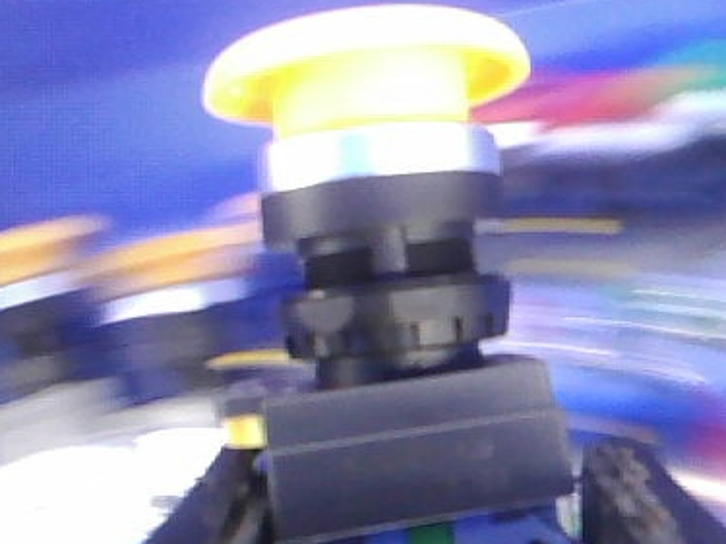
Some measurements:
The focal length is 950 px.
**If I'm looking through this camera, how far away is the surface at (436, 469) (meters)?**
0.100 meters

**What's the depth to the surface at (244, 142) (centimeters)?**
26.6 centimeters

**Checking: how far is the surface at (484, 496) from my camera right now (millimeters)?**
100 millimeters

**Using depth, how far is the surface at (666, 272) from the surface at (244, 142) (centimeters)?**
11.8 centimeters

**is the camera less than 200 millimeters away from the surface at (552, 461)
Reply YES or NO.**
YES

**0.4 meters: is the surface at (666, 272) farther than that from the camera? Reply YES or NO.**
NO

